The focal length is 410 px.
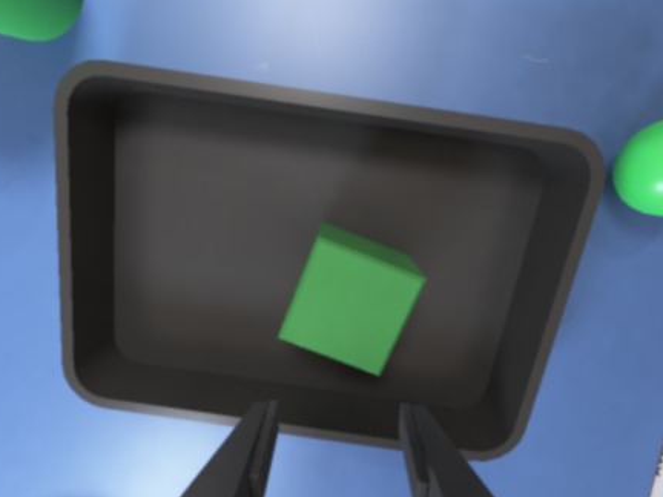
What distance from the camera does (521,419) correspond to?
0.607 ft

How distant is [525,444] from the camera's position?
0.759 ft

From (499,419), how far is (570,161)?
0.12m

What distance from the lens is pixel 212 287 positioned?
212 millimetres

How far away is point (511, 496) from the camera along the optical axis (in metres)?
0.24

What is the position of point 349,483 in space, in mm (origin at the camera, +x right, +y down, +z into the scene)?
(10, 141, 238)

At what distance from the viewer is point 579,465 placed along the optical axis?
234mm

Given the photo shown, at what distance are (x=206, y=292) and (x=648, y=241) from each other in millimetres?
222

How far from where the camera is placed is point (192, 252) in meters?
0.21

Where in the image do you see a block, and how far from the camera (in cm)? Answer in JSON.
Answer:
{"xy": [352, 299], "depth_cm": 16.4}

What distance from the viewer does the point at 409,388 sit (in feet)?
0.73

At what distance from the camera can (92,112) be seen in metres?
0.18

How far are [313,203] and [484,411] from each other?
139mm

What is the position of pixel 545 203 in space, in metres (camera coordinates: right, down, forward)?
(0.098, -0.020, 0.196)

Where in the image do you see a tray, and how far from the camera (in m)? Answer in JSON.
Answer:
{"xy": [243, 218], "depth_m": 0.205}
